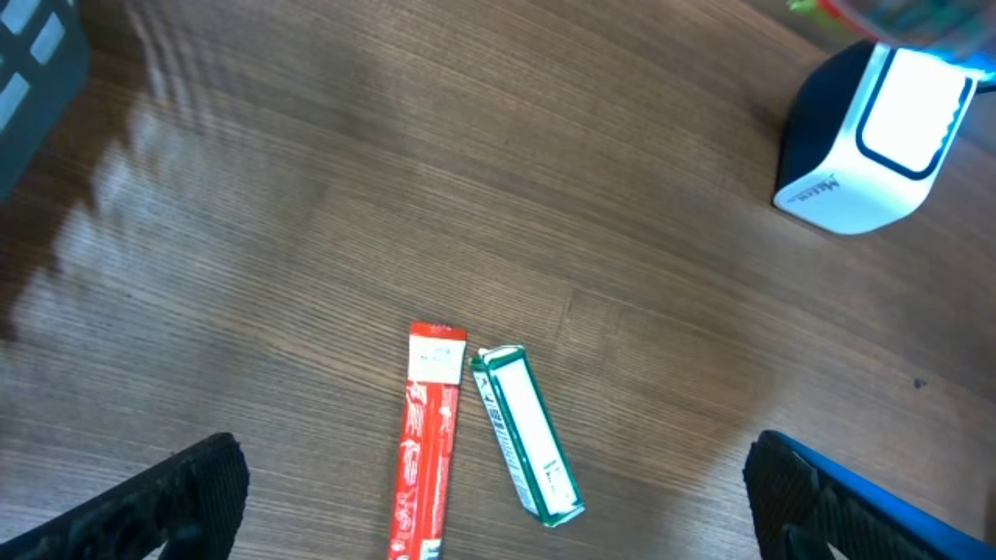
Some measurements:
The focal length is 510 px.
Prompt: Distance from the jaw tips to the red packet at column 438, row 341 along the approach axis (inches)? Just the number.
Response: 6.8

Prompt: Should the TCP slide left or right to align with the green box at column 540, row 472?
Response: right

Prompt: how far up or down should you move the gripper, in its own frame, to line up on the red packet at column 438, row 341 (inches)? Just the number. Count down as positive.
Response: 3.4

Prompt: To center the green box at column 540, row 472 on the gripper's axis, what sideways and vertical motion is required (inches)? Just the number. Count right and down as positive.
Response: [0.9, 5.4]

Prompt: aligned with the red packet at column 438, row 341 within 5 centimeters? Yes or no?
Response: No

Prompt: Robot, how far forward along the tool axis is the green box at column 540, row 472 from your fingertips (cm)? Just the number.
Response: 12.5

